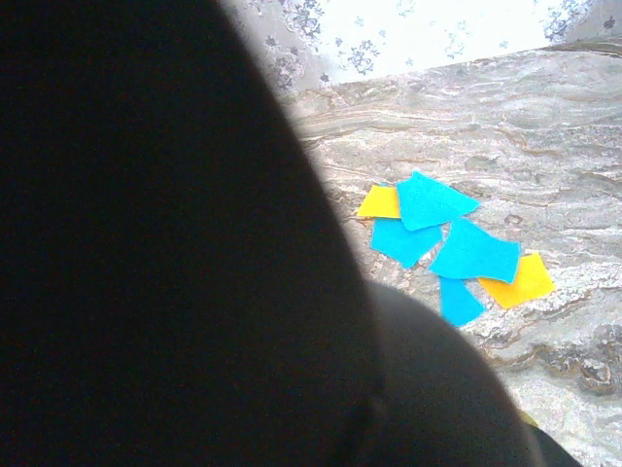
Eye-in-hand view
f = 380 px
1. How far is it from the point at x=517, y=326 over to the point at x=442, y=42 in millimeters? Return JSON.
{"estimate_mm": 370}
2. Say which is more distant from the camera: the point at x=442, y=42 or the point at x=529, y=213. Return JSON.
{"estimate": "point at x=442, y=42"}
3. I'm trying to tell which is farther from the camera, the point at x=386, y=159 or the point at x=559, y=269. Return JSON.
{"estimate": "point at x=386, y=159"}
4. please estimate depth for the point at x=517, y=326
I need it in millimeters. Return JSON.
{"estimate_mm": 288}
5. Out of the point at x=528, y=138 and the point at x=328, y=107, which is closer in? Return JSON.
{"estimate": "point at x=528, y=138"}
